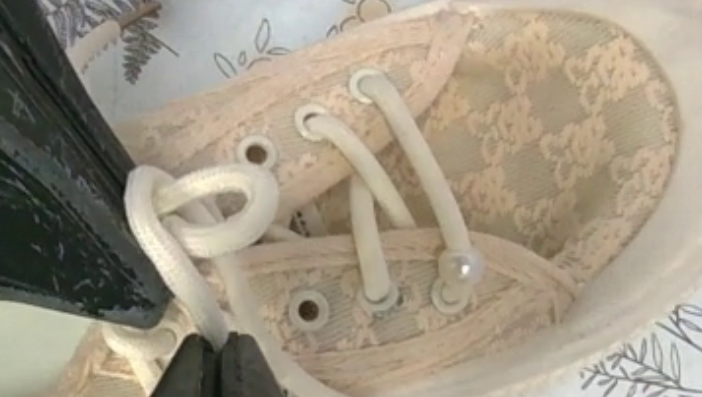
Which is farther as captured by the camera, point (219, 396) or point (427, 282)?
point (427, 282)

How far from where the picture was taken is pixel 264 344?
174 millimetres

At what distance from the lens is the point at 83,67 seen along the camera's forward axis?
0.26m

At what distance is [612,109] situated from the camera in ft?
0.66

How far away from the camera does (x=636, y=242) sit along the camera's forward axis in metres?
0.19

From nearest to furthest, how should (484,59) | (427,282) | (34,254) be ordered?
(34,254) < (427,282) < (484,59)

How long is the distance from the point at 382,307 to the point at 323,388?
21 mm

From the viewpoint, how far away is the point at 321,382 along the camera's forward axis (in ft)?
0.59

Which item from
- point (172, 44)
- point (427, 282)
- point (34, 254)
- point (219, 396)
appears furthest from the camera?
point (172, 44)

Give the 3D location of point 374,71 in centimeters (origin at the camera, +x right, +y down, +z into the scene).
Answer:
(0.4, -2.9, 19.9)

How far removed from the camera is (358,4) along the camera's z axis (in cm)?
25.8

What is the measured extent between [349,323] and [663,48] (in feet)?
0.30

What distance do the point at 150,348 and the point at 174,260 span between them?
30 mm

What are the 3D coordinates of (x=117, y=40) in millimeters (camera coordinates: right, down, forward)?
(-72, -49, 257)

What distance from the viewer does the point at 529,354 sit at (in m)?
0.19

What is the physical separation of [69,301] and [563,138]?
11.9cm

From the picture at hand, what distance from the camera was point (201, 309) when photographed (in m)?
0.14

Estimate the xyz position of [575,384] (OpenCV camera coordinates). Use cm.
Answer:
(5.8, 5.0, 23.4)

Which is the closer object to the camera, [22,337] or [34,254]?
[34,254]

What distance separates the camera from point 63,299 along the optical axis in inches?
6.03

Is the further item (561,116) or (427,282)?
(561,116)

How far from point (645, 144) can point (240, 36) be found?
4.73 inches

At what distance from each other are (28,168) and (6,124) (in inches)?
0.44
